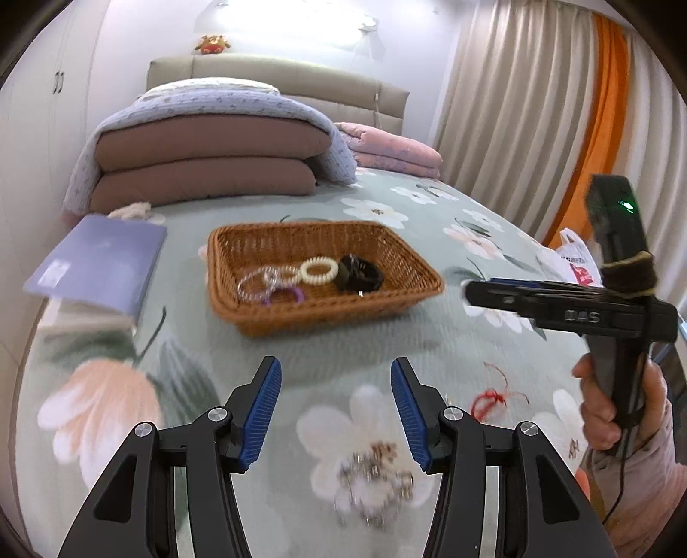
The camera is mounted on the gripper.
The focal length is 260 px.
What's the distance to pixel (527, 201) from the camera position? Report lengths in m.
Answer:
Its depth is about 1.423 metres.
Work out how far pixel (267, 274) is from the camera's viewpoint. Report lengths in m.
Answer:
Somewhere near 0.323 metres.
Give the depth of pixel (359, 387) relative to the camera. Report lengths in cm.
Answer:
The depth is 25.8 centimetres.
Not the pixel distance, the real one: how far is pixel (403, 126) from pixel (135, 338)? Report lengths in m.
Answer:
Best guess: 2.405 metres.
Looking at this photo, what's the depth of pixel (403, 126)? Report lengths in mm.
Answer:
About 1930 millimetres.
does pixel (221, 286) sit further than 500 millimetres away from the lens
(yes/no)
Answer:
No
